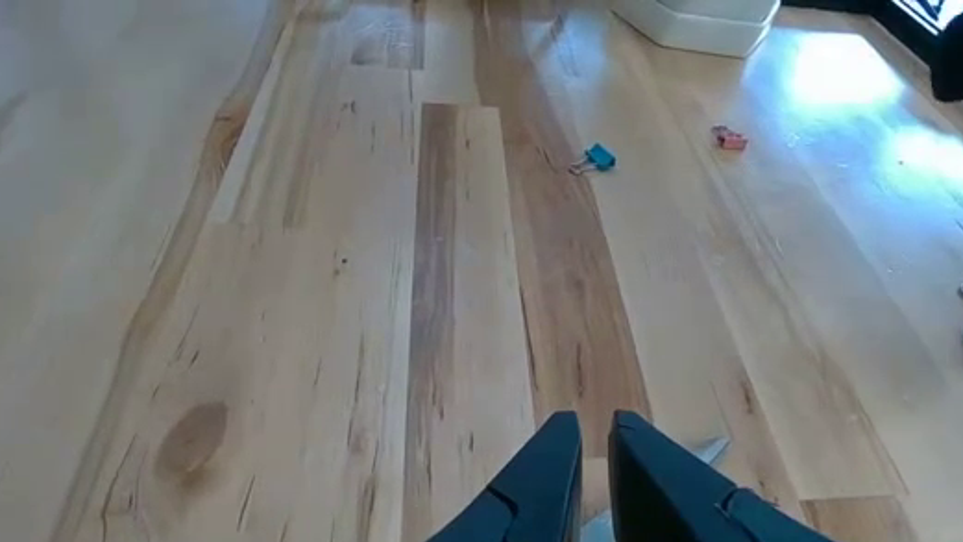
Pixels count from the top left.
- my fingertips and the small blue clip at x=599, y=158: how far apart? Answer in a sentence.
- The gap from the gripper tips to the small blue clip at x=599, y=158 is around 24.3 cm.
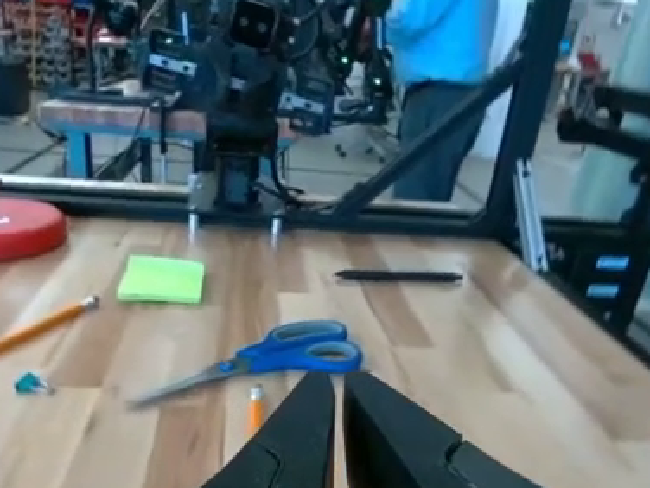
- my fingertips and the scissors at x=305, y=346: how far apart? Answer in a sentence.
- The gap from the gripper tips to the scissors at x=305, y=346 is around 33.8 cm.
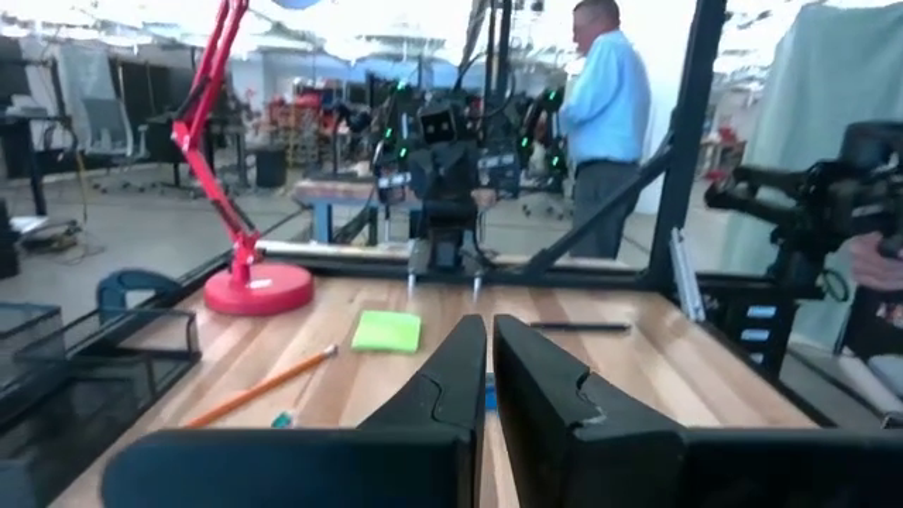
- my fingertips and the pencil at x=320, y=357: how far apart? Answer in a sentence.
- The gap from the gripper tips to the pencil at x=320, y=357 is around 43.2 cm.
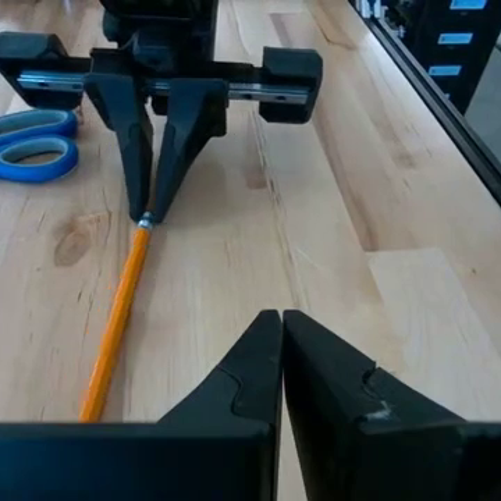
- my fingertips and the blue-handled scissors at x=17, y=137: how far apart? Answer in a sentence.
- The gap from the gripper tips to the blue-handled scissors at x=17, y=137 is around 25.4 cm.
